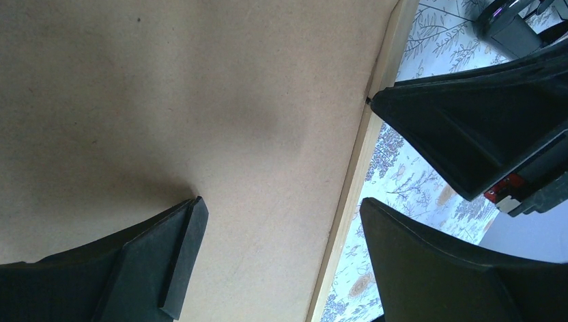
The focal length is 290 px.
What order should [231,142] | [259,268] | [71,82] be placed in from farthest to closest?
[259,268]
[231,142]
[71,82]

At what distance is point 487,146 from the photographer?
14.9 centimetres

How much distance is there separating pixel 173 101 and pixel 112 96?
0.87 inches

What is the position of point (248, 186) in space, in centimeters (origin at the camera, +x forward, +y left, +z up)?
(16.7, 2.0, -1.4)

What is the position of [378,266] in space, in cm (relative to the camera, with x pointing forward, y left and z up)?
(12.1, -3.9, -4.4)

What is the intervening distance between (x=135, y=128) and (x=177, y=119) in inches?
0.68

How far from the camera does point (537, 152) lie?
0.456ft

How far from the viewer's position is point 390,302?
10.8 centimetres

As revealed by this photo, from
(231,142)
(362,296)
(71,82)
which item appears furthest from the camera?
(362,296)

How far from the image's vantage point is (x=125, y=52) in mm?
104

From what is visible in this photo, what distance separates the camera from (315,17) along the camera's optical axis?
143 millimetres

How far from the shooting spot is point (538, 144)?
0.131m

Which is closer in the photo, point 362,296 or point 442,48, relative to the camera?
point 442,48

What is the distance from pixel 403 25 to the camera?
0.177 m

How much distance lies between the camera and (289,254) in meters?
0.224

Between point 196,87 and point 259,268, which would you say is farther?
point 259,268

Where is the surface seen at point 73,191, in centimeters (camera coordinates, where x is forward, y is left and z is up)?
(11.5, 8.3, -1.2)

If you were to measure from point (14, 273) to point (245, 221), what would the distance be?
0.445ft

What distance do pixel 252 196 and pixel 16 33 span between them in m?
0.121

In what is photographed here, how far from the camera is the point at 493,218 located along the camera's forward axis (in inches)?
25.88

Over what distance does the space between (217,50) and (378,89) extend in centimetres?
11.0

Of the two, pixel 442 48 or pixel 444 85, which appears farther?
pixel 442 48

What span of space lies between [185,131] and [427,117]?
0.427ft
